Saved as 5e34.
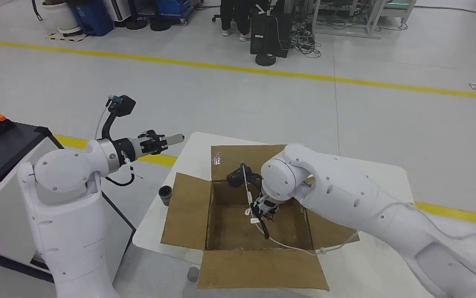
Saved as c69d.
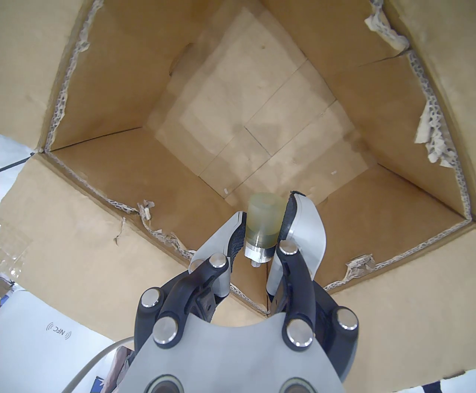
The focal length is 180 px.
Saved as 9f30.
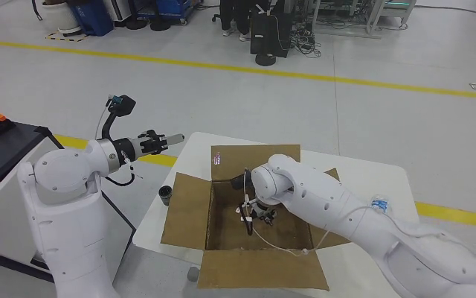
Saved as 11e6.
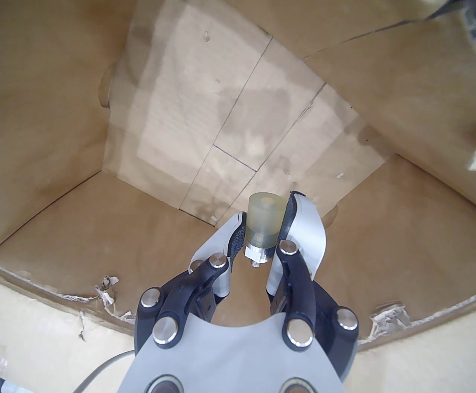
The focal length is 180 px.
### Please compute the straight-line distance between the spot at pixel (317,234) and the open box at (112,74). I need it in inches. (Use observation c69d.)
7.6 inches or so.

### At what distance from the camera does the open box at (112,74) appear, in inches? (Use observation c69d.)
I'd estimate 5.5 inches.

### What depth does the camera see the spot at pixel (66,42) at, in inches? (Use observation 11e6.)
That's 3.8 inches.

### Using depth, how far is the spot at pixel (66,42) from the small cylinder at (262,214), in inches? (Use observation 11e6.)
About 6.4 inches.

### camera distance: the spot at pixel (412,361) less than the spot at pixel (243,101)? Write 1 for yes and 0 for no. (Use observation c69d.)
1

